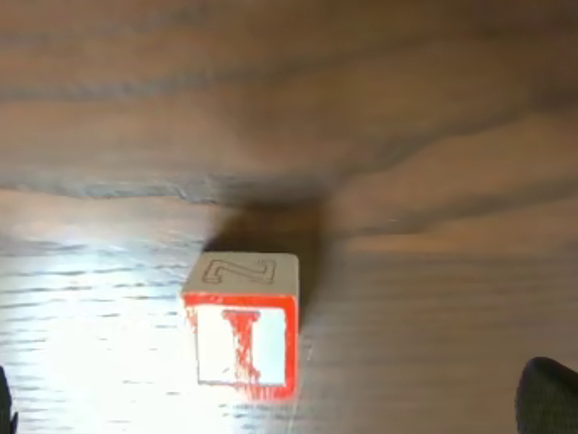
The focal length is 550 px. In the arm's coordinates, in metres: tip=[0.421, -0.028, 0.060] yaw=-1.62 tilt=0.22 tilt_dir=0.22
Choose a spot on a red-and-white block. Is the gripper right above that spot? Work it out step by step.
Red-and-white block: pixel (243, 284)
Where the gripper would land: (264, 308)
Offset right in the picture ≈ -0.005 m
Offset up in the picture ≈ 0.004 m
Picture right, in the arm's axes = (cos(yaw), sin(yaw)) = (cos(-1.62), sin(-1.62)) = (-0.049, -0.999)
Picture up, in the arm's axes = (-sin(yaw), cos(yaw)) = (0.999, -0.049)
Move = offset right × picture right + offset up × picture up = -0.005 × (-0.049, -0.999) + 0.004 × (0.999, -0.049) = (0.004, 0.005) m
Target = tip + move = (0.421, -0.028) + (0.004, 0.005) = (0.425, -0.023) m
Distance to move = √(0.004² + 0.005²) = 0.006 m
Lined up (within 0.02 m)? 0.006 < 0.02, so yes
